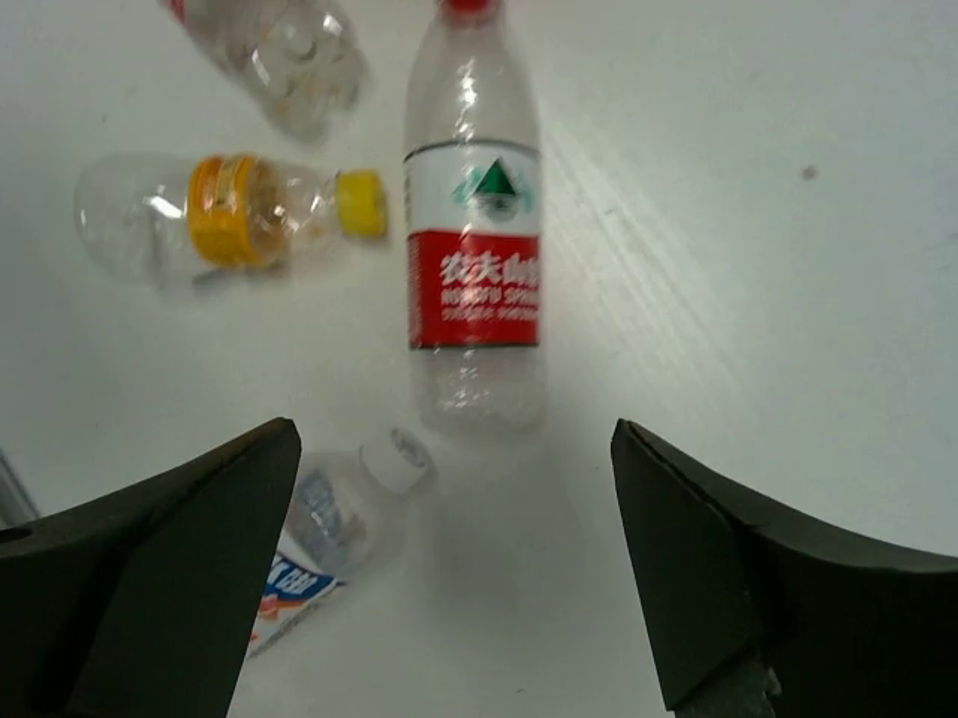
1. which one's closer to the fingertips, the red-label bottle at [473, 255] or the blue-white-label bottle at [322, 539]? Return JSON.
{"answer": "red-label bottle"}
2. Should the yellow-label bottle at [225, 217] be moved right or left so that it lands in the horizontal middle of the photo? Return JSON.
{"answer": "right"}
3. Which is it in the photo: is the yellow-label bottle at [225, 217] up or down from the blue-white-label bottle at [322, 539]? Return JSON.
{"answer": "up"}
4. Would the gripper's fingertips pass the yellow-label bottle at [225, 217] on a forward move of 3 inches? Return JSON.
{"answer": false}
